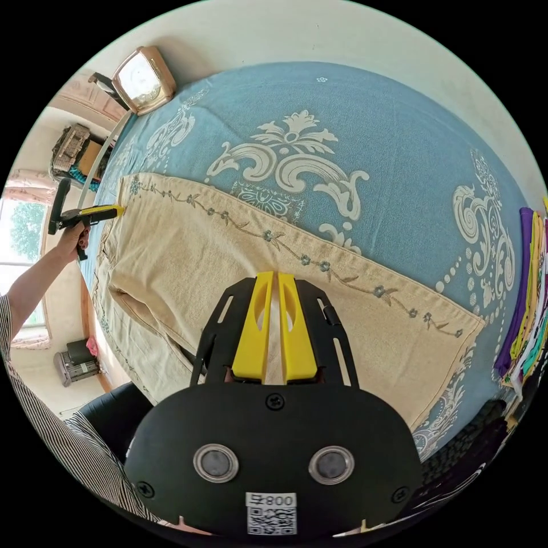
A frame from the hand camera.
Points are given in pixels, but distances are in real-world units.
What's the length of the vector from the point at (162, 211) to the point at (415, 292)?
40.6 cm.
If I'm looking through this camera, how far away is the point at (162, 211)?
23.6 cm.
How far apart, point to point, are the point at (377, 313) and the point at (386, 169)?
17.6 cm.
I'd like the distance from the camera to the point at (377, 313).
15.3 cm.
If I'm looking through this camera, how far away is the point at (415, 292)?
13.9 cm.
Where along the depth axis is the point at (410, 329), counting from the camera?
14.0 cm.
